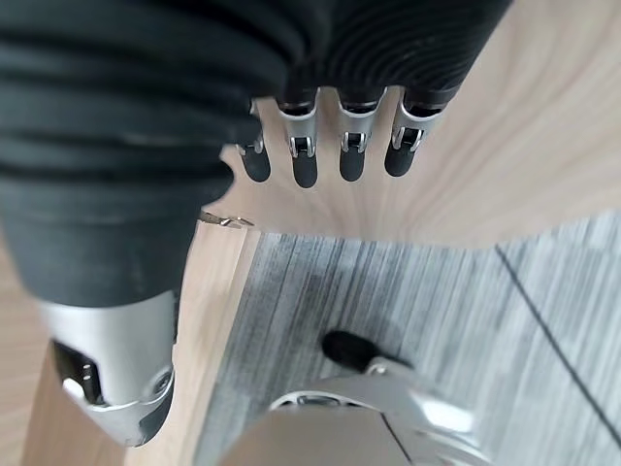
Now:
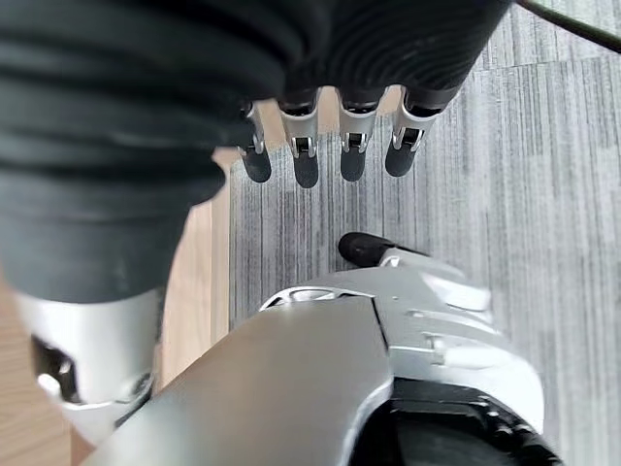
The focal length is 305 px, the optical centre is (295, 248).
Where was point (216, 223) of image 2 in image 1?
[233, 282]
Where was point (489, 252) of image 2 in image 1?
[491, 413]
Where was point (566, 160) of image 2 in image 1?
[597, 355]
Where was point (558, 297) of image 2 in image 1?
out of view
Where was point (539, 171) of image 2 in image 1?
[569, 355]
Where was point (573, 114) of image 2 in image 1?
out of view
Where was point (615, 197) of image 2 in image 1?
out of view
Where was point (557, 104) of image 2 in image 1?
[613, 297]
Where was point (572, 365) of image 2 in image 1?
out of view
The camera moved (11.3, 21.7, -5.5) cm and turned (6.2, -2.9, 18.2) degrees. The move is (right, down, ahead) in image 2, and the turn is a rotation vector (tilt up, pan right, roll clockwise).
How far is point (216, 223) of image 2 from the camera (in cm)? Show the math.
In image 1: (233, 282)
Lens distortion: small
Without the rotation = (233, 282) rotated by (-6.2, 2.9, -18.2) degrees = (267, 331)
Parallax in y = 331 - 223 = 108 px
Pixels from centre = 331 - 248 = 83 px
Depth = (focal length * move down - pixels from centre * move ahead) / parallax = (305 * 21.7 - 83 * (-5.5)) / 108 = (6618.5 - (-456.5)) / 108 = 7075 / 108 = 65.5 cm
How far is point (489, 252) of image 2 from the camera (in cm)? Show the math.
In image 1: (491, 413)
Lens distortion: small
Without the rotation = (491, 413) rotated by (-6.2, 2.9, -18.2) degrees = (578, 384)
Parallax in y = 384 - 252 = 132 px
Pixels from centre = 384 - 248 = 136 px
Depth = (focal length * move down - pixels from centre * move ahead) / parallax = (305 * 21.7 - 136 * (-5.5)) / 132 = (6618.5 - (-748)) / 132 = 7366.5 / 132 = 55.8 cm
